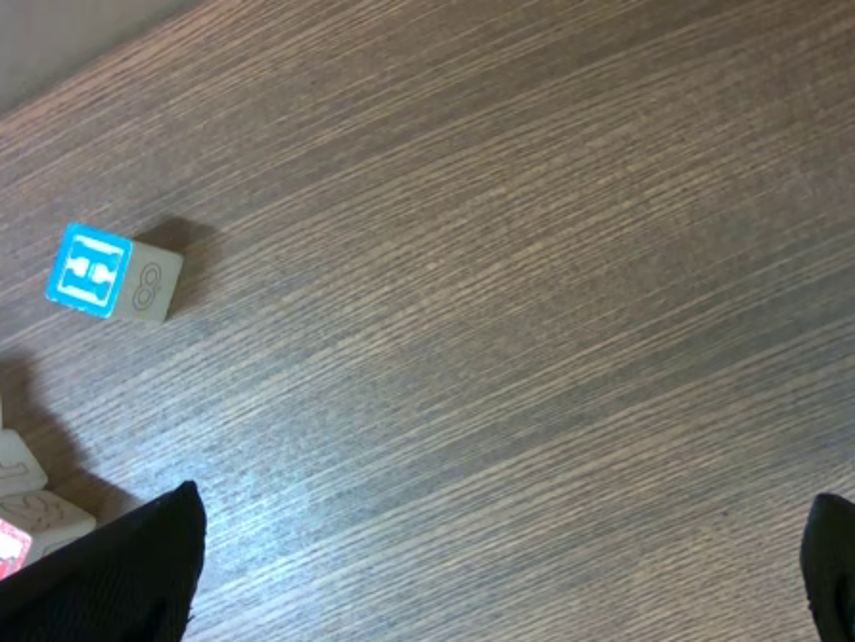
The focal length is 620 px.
Query: If a wipe transition reveals the image starting from the left edge, is the gripper revealed before or after the airplane cube seen at x=18, y=527?
Result: After.
Query: If I widen the canvas only on the side opposite where the blue-faced cube seen at x=115, y=275 lies relative to the gripper, do I extend the right or left edge?
Result: Right.
Query: Is 'go right' good advice for getting the gripper to the blue-faced cube seen at x=115, y=275, judging by the camera view?
Result: No.
